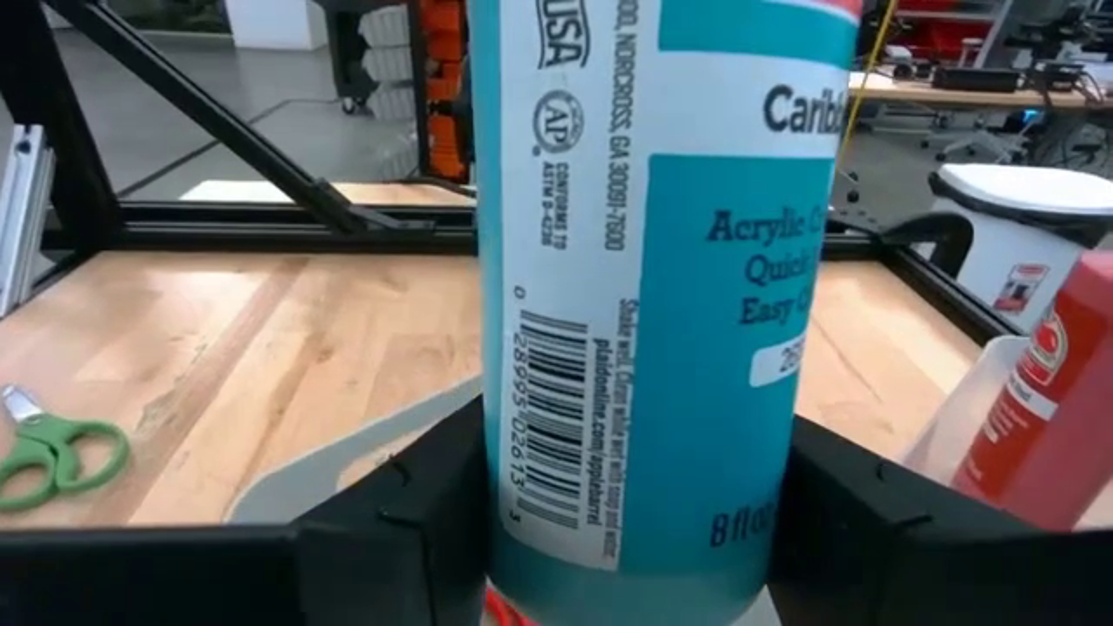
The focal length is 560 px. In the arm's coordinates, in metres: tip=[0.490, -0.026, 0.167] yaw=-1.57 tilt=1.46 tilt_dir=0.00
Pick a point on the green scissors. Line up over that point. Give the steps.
Green scissors: pixel (47, 433)
Where the gripper would land: below the image
Offset right in the image ≈ -0.282 m
Offset up in the image ≈ 0.149 m
Image right, in the arm's axes = (cos(yaw), sin(yaw)) = (cos(-1.57), sin(-1.57)) = (0.001, -1.000)
Image up, in the arm's axes = (-sin(yaw), cos(yaw)) = (1.000, 0.001)
Move = offset right × image right + offset up × image up = -0.282 × (0.001, -1.000) + 0.149 × (1.000, 0.001) = (0.149, 0.282) m
Goal = tip + move = (0.490, -0.026) + (0.149, 0.282) = (0.639, 0.256) m
Length of the move = √(0.149² + 0.282²) = 0.319 m
Lined up already (within 0.02 m)? 0.319 ≥ 0.02, so no
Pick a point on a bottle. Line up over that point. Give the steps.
Bottle: pixel (663, 103)
Where the gripper would land: below the image
Offset right in the image ≈ -0.003 m
Offset up in the image ≈ -0.029 m (as if seen from straight overhead; perspective puts the point's pixel above the landing spot)
Image right, in the arm's axes = (cos(yaw), sin(yaw)) = (cos(-1.57), sin(-1.57)) = (0.001, -1.000)
Image up, in the arm's axes = (-sin(yaw), cos(yaw)) = (1.000, 0.001)
Move = offset right × image right + offset up × image up = -0.003 × (0.001, -1.000) + (-0.029) × (1.000, 0.001) = (-0.029, 0.003) m
Goal = tip + move = (0.490, -0.026) + (-0.029, 0.003) = (0.461, -0.023) m
Length of the move = √((-0.029)² + 0.003²) = 0.029 m
Lined up already (within 0.02 m)? 0.029 ≥ 0.02, so no
